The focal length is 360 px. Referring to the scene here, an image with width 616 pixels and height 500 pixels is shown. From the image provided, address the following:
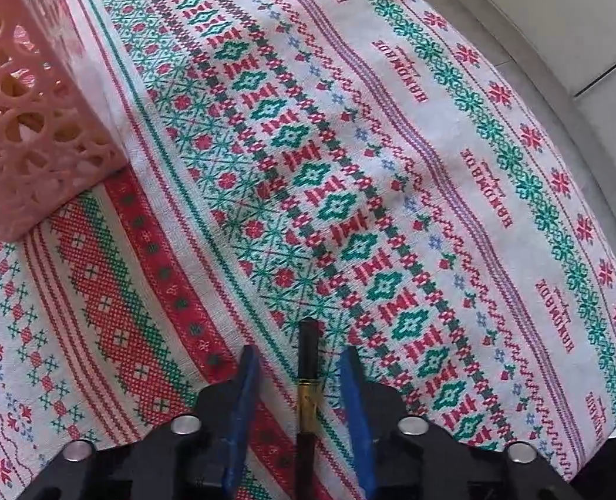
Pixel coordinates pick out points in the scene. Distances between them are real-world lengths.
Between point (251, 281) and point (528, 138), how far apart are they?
0.530 ft

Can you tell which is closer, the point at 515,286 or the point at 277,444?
the point at 277,444

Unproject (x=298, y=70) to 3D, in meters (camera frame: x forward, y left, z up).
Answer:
(0.153, 0.004, 0.083)

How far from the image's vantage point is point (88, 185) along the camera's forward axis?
0.128 m

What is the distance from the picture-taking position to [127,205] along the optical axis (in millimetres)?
132

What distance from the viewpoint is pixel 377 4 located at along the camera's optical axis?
0.170 meters

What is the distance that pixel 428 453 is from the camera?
0.067 meters

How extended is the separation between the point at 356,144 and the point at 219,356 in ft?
0.336

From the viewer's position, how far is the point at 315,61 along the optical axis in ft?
0.511

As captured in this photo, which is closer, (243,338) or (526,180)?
(243,338)

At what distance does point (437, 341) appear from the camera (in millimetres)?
136

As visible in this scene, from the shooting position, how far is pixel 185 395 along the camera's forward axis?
0.120 metres

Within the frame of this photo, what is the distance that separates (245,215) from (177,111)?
57 millimetres

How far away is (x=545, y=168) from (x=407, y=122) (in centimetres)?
8.3

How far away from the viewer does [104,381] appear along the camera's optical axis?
11.7 cm

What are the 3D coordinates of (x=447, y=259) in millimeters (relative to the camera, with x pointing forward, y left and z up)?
(144, -58, -4)

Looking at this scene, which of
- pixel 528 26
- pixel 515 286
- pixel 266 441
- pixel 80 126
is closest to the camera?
pixel 80 126

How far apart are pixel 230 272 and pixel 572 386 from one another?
176mm

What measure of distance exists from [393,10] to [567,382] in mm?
222

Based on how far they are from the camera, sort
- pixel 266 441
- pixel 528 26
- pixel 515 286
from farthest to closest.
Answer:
pixel 528 26
pixel 515 286
pixel 266 441

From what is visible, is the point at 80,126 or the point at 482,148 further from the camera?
the point at 482,148

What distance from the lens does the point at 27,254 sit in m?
0.122

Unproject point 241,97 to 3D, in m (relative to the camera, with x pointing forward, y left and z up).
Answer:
(0.148, 0.029, 0.067)
